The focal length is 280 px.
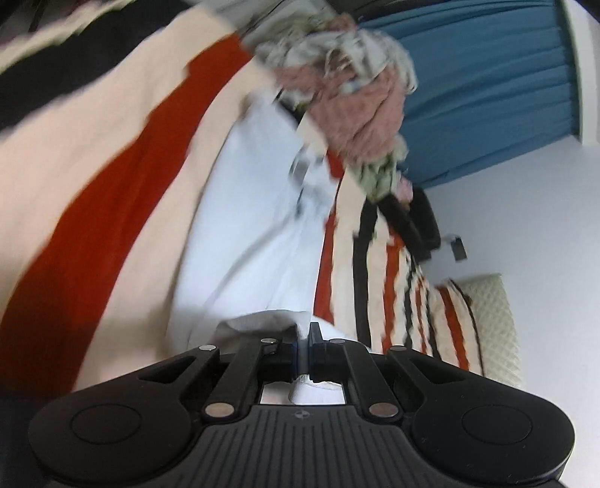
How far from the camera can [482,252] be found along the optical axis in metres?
1.668

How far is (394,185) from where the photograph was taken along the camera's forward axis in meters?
1.565

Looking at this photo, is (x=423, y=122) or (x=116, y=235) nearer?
(x=116, y=235)

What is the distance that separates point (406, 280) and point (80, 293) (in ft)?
3.303

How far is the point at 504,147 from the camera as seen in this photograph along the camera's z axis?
1.713 metres

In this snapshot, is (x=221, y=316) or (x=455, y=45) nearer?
(x=221, y=316)

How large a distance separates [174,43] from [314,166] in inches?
14.50

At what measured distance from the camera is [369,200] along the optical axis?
86.0 centimetres

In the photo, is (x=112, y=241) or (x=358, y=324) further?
(x=358, y=324)

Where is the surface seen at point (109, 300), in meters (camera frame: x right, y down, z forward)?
(-0.171, 0.035, 0.202)

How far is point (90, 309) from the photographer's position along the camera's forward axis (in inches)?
7.23

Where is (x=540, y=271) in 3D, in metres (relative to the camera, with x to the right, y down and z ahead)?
(1.530, 0.065, 1.324)

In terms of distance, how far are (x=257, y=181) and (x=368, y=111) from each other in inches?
36.48

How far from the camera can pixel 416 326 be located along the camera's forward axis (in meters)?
1.031

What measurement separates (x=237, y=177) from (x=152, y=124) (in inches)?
5.70

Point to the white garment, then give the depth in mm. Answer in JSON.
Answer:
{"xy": [255, 225], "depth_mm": 380}

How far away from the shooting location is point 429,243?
186.9 cm

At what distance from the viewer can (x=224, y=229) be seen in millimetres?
331

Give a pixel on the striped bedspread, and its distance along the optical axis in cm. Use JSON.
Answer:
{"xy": [105, 180], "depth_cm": 21.0}
